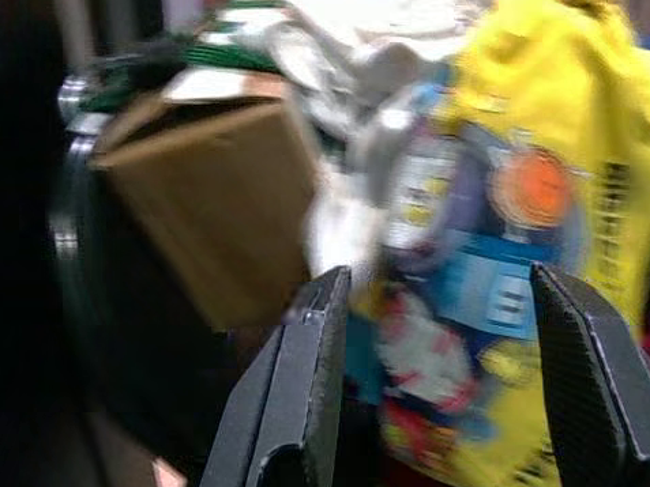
additional distance point <434, 10> beyond point <503, 434> = 4 centimetres
point <331, 299> observed depth = 9 centimetres
point <428, 308> range from camera = 26 centimetres
